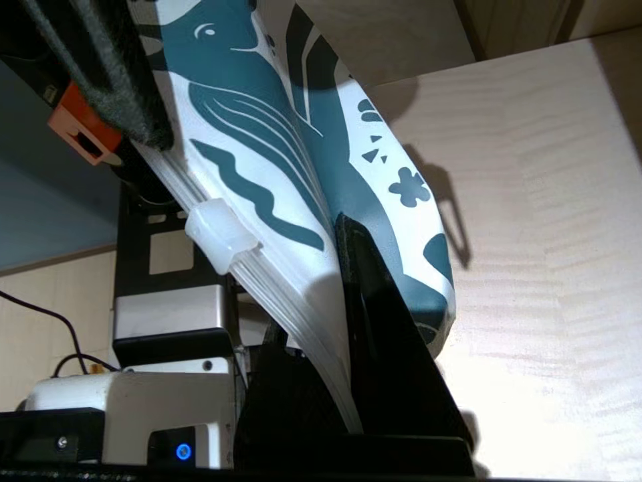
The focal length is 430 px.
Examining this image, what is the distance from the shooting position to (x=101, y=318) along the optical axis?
4.058 ft

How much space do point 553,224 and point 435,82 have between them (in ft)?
0.511

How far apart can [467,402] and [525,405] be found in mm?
36

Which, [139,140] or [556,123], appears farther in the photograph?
[556,123]

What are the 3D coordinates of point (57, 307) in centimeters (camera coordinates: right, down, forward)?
(-82.6, 20.8, 129.7)

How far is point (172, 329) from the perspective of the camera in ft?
1.632

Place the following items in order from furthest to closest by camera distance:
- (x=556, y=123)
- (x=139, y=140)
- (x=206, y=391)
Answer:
1. (x=206, y=391)
2. (x=556, y=123)
3. (x=139, y=140)

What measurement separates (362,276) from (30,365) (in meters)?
1.524

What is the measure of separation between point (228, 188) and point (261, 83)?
3.3 cm

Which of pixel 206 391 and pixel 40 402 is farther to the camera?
pixel 206 391

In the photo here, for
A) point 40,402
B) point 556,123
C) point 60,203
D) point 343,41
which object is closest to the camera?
point 40,402

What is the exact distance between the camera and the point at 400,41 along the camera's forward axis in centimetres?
135.4

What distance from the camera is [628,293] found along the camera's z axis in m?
0.297

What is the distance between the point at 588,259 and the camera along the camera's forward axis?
1.013 feet

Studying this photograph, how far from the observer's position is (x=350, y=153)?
0.131m

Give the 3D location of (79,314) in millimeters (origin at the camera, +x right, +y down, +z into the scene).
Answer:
(-739, 223, 1268)

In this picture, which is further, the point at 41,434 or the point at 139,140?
the point at 41,434

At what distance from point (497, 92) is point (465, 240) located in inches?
5.26

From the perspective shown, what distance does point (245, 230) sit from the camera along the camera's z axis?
0.073 meters

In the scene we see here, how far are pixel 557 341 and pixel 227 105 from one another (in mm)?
288

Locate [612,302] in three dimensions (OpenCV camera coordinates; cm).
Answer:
(19.3, 4.1, 29.7)

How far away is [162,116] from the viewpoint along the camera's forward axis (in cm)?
7.2

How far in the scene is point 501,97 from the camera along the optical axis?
1.194 ft
